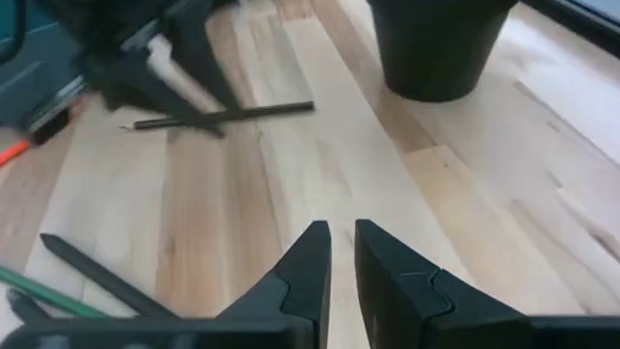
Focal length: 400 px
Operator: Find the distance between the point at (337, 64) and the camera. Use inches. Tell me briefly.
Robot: The point at (337, 64) appears at a camera distance of 15.6 in.
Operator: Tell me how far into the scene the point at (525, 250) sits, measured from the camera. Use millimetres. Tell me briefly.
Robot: In this image, the depth of the point at (525, 250) is roughly 227 mm.
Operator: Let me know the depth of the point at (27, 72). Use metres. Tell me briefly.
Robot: The point at (27, 72) sits 0.201 m from the camera.
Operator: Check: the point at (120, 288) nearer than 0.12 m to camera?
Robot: no
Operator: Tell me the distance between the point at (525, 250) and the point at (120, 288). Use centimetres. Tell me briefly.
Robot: Measured in 3D, the distance from the point at (525, 250) to the point at (120, 288) is 23.3 cm.
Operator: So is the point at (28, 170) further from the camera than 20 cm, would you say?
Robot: yes
